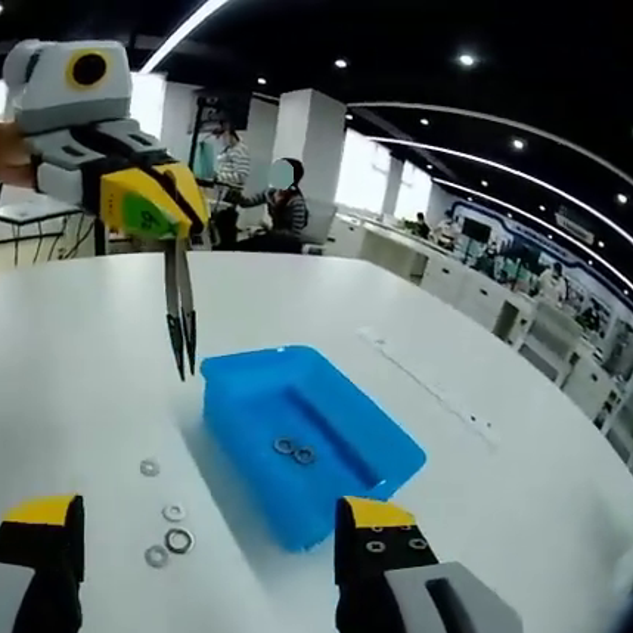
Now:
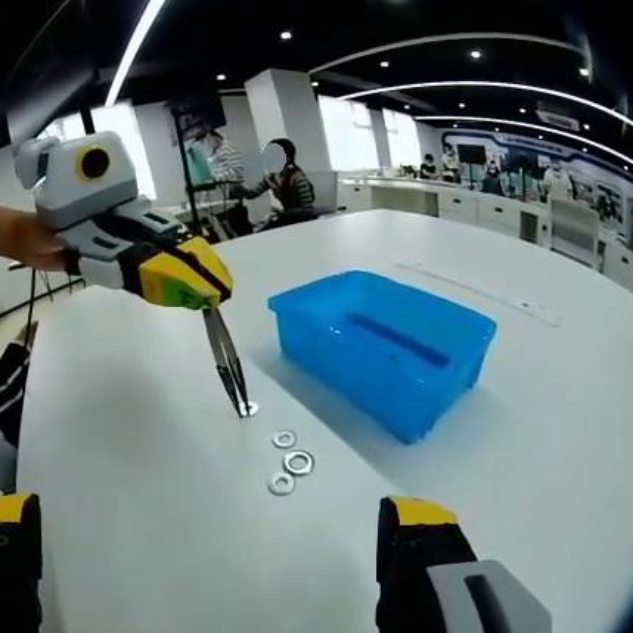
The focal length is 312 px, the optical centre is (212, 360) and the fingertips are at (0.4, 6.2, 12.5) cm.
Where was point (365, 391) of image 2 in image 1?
[265, 491]
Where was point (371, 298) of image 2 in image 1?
[311, 380]
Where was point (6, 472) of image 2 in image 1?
out of view
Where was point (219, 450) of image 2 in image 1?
[113, 505]
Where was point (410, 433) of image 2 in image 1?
[297, 543]
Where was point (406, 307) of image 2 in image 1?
[343, 403]
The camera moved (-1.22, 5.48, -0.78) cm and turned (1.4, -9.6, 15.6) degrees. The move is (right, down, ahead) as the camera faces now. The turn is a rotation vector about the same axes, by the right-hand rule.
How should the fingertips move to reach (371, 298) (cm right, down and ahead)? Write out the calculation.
Same point in image 1: (311, 380)
Lens distortion: too large to triangulate
Depth by eye ≈ 28.5 cm
Right of the camera ≈ 16.2 cm
Down from the camera ≈ -6.3 cm
From the fingertips = (right, down, depth) - fingertips = (16.2, -6.3, 28.5) - (0.4, 6.2, 12.5) = (15.8, -12.5, 16.0) cm
Is that point where the fingertips would close? no
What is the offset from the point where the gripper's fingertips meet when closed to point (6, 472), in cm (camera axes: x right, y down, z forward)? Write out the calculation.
Same point in image 1: out of view, so can't triangulate
Depth by eye ≈ 22.3 cm
Right of the camera ≈ -18.5 cm
Down from the camera ≈ 10.1 cm
From the fingertips = (right, down, depth) - fingertips = (-18.5, 10.1, 22.3) - (0.4, 6.2, 12.5) = (-18.9, 3.9, 9.8) cm
Is that point where the fingertips would close? no
